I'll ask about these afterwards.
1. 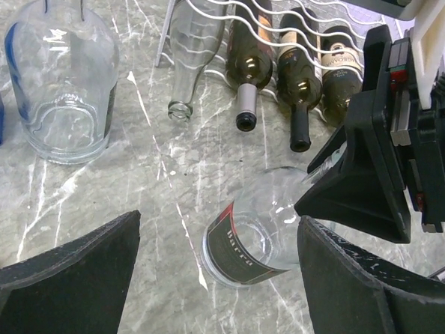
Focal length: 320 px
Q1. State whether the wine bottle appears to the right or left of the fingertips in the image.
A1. right

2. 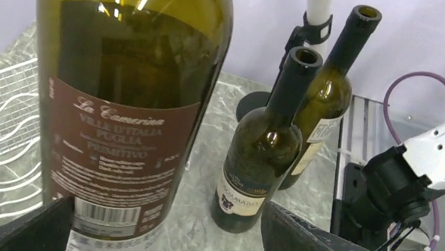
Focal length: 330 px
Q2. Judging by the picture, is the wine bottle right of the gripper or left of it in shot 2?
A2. right

